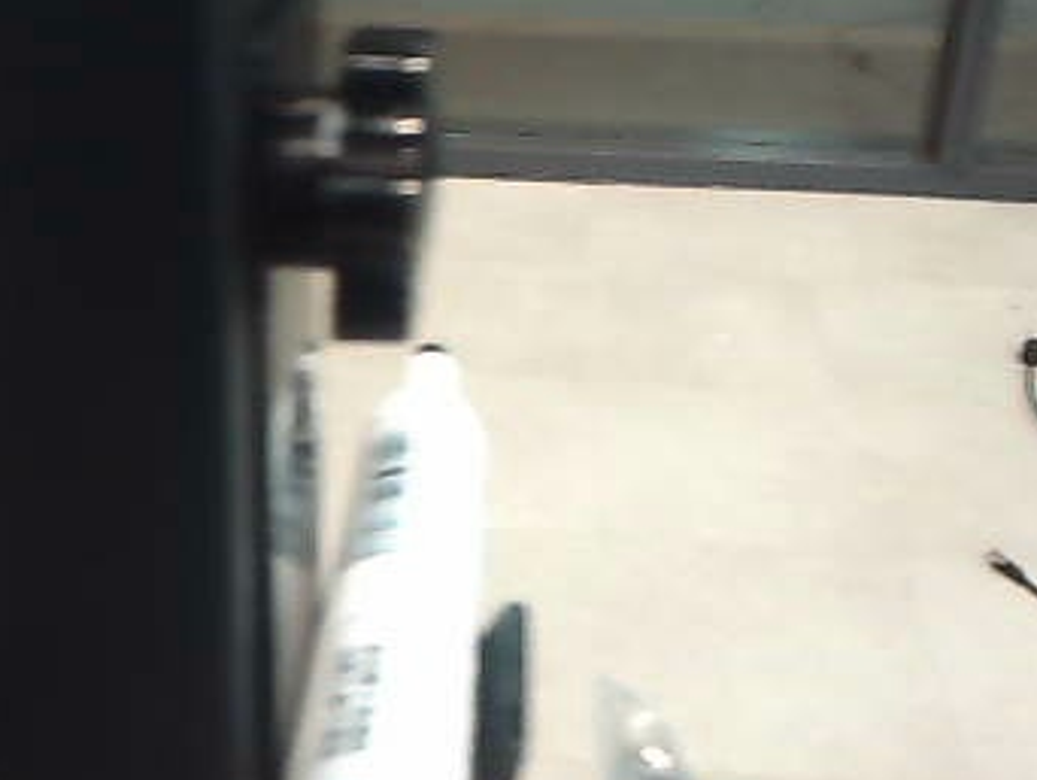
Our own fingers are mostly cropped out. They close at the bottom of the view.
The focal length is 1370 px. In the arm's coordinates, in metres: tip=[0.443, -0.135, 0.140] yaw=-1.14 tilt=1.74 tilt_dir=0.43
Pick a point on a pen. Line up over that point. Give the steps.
Pen: at (389, 647)
Going straight down, the gripper lands at: (261, 769)
Gap right in the picture: about 0.008 m
Gap up in the picture: about 0.019 m
Picture right, in the arm's axes = (cos(yaw), sin(yaw)) = (cos(-1.14), sin(-1.14)) = (0.418, -0.909)
Picture up, in the arm's axes = (-sin(yaw), cos(yaw)) = (0.909, 0.418)
Move = gap right * picture right + gap up * picture up = 0.008 * (0.418, -0.909) + 0.019 * (0.909, 0.418) = (0.021, 0.001) m
Goal = tip + move = (0.443, -0.135) + (0.021, 0.001) = (0.464, -0.134) m
Distance to move = sqrt(0.021^2 + 0.001^2) = 0.021 m
Lined up already (within 0.02 m)? 0.021 >= 0.02, so no
